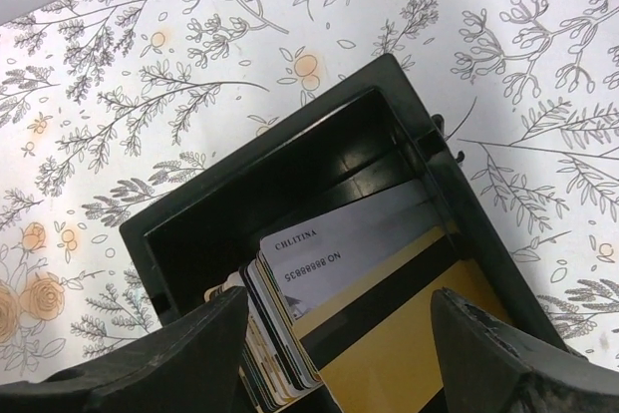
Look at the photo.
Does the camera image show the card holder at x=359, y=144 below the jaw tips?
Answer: no
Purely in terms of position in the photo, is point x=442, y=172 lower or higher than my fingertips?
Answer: higher
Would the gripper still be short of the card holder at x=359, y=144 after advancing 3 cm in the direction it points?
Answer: yes
